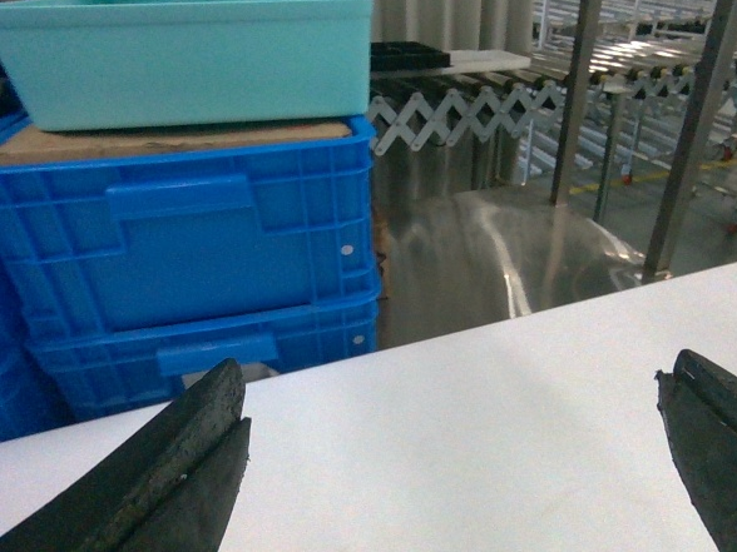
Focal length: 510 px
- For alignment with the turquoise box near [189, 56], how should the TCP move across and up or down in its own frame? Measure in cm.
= left by 18 and up by 1
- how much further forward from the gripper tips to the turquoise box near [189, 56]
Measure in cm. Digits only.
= 36
